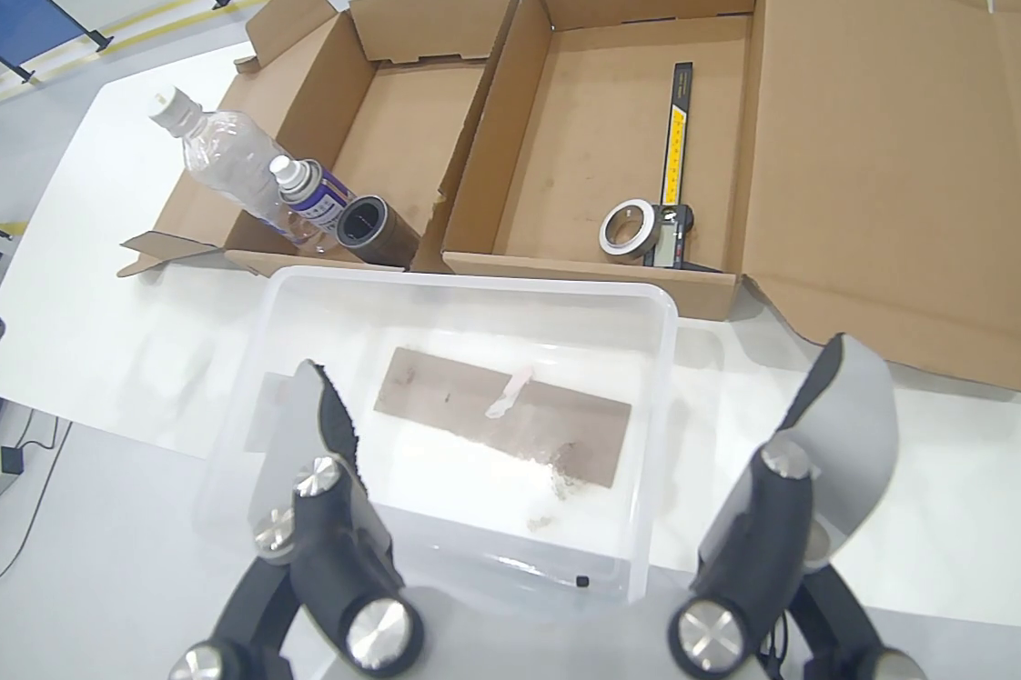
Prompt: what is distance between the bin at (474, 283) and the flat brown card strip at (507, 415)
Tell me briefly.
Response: roughly 0.111 meters

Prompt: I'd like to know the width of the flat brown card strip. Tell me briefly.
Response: About 0.058 meters.

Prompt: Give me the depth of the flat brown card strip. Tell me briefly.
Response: Roughly 0.341 meters.

